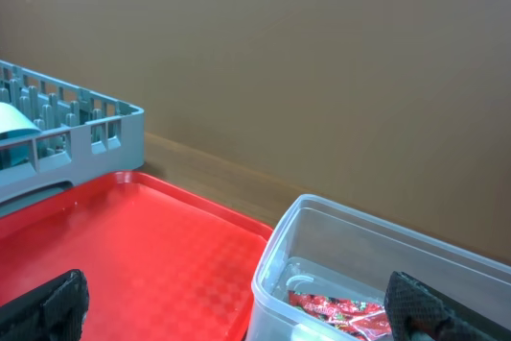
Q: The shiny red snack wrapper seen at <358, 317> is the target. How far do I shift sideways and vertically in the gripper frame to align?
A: Right: 0.125 m, then down: 0.201 m.
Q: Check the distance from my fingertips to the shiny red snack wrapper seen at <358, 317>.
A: 0.285 m.
